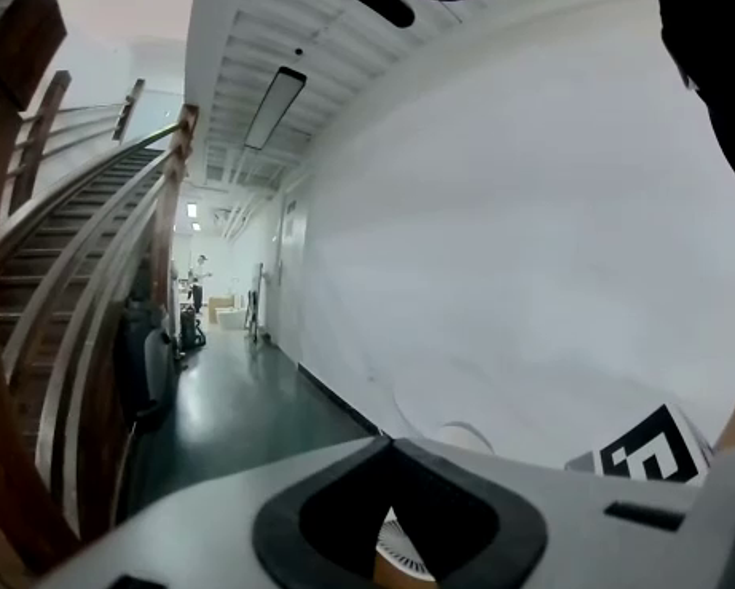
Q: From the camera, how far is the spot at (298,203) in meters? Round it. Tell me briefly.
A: The distance between the lens and the spot at (298,203) is 3.2 m.
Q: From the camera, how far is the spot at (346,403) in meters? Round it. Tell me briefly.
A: The distance between the lens and the spot at (346,403) is 1.7 m.
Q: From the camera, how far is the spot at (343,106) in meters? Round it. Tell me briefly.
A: The distance between the lens and the spot at (343,106) is 2.3 m.
